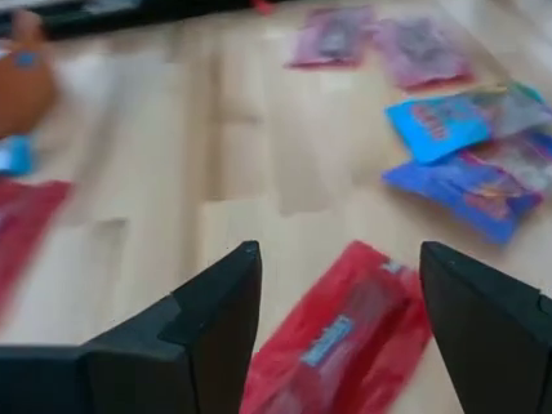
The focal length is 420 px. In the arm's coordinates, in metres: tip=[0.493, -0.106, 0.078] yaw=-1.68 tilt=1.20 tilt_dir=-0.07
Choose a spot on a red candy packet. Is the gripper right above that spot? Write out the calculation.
Red candy packet: at (335, 361)
Where the gripper would land: (350, 382)
Offset right in the picture ~ -0.005 m
Offset up in the picture ~ 0.008 m
Picture right, in the arm's axes = (cos(yaw), sin(yaw)) = (cos(-1.68), sin(-1.68)) = (-0.109, -0.994)
Picture up, in the arm's axes = (-sin(yaw), cos(yaw)) = (0.994, -0.109)
Move = offset right * picture right + offset up * picture up = -0.005 * (-0.109, -0.994) + 0.008 * (0.994, -0.109) = (0.008, 0.004) m
Goal = tip + move = (0.493, -0.106) + (0.008, 0.004) = (0.501, -0.102) m
Distance to move = sqrt(0.008**2 + 0.004**2) = 0.009 m
Lined up (within 0.02 m)? 0.009 < 0.02, so yes
